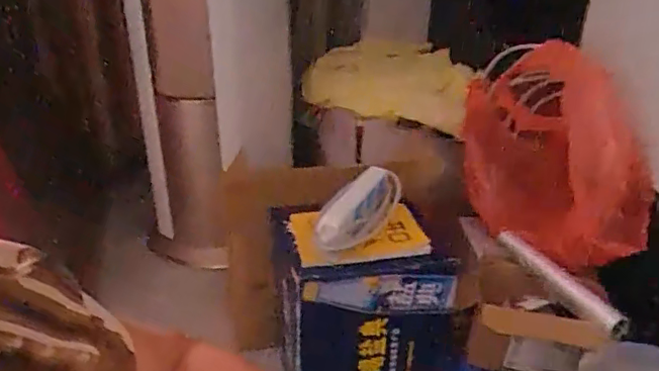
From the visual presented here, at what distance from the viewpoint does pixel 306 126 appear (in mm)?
1467

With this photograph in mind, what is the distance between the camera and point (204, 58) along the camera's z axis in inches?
49.66

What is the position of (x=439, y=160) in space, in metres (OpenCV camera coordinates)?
(0.255, -0.059, 1.341)

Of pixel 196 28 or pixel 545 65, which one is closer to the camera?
pixel 545 65

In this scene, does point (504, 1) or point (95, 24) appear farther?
point (95, 24)

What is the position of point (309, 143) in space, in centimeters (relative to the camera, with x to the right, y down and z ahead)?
(-5.2, -11.0, 147.3)

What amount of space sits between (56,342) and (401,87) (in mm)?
1209

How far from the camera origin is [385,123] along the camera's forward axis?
4.540ft

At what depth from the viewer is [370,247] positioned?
855 millimetres

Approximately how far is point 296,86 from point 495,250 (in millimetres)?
678

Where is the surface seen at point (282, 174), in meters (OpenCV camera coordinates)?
(-0.108, -0.025, 1.294)

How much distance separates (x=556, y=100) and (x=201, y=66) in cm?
75.8

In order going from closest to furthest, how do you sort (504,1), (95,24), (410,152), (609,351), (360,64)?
(609,351), (504,1), (95,24), (410,152), (360,64)

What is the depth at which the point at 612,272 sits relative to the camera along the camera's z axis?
0.923 meters

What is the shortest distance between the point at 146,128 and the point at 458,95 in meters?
0.719

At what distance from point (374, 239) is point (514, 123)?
19.69 inches

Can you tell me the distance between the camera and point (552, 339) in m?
0.866

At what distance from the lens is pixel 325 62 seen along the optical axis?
1.593 meters

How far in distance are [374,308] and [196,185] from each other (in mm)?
669

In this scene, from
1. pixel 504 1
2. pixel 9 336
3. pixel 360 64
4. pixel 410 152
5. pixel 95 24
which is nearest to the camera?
pixel 9 336

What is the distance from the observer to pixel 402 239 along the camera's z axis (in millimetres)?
888

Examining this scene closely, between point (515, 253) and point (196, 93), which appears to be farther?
point (196, 93)

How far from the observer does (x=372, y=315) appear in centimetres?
86.8
